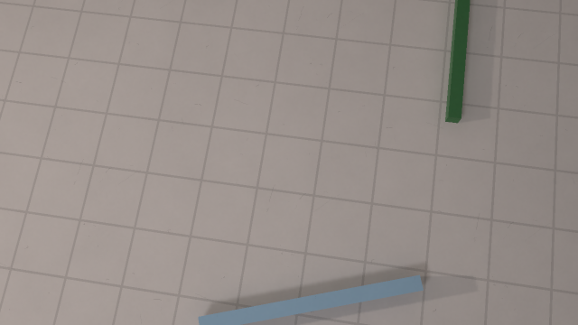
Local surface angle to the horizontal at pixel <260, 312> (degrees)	0 degrees
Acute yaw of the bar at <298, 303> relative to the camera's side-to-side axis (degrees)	10 degrees
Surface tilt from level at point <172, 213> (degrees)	0 degrees
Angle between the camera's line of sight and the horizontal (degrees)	75 degrees
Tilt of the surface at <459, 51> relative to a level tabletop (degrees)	0 degrees
